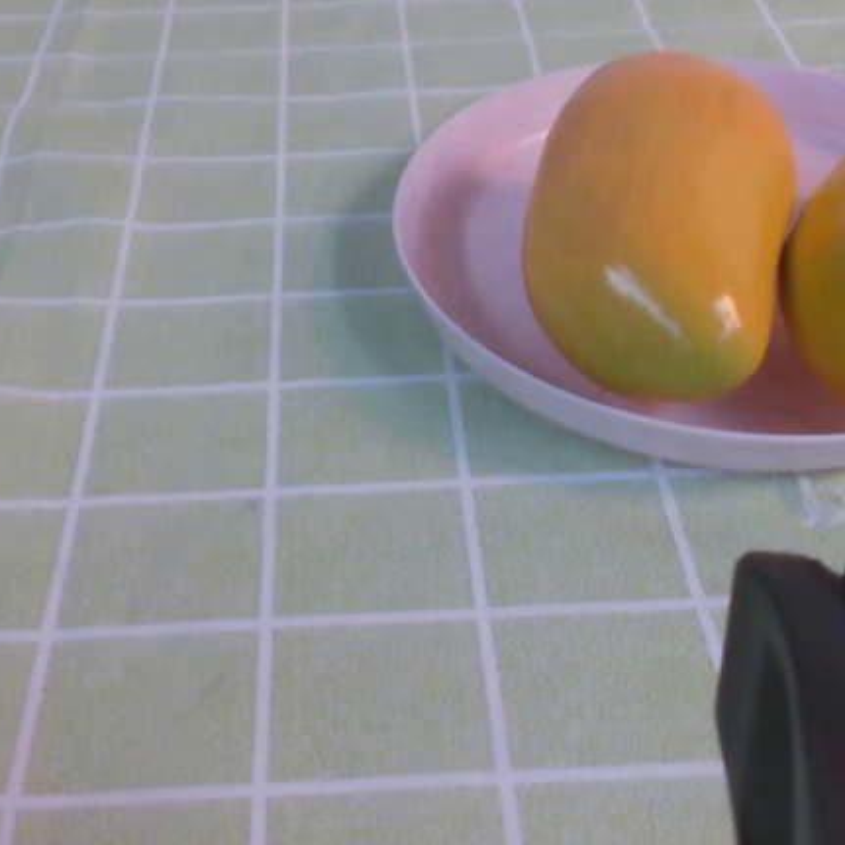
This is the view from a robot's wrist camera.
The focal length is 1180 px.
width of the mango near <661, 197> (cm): 6.3
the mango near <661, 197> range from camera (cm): 27.9
